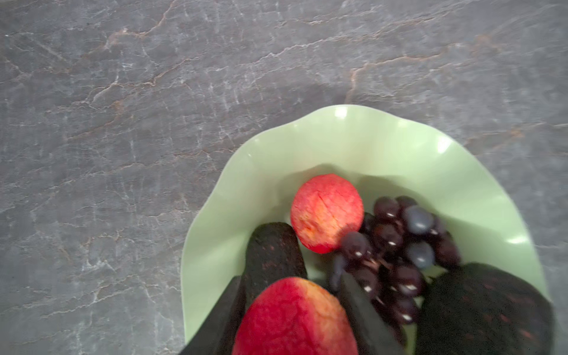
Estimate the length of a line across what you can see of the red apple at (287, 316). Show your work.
Real span: about 3.7 cm
Edges: (244, 316), (346, 316)
Apparent span = 346 - 244 = 102 px
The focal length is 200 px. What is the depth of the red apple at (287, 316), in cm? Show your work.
Distance = focal length * real span / apparent span = 200 * 3.7 / 102 = 7.3 cm
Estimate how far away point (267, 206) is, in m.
0.172
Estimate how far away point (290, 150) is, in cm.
15.4
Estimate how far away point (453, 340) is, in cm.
10.3
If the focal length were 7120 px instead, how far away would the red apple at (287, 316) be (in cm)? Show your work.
Distance = focal length * real span / apparent span = 7120 * 3.7 / 102 = 258.3 cm
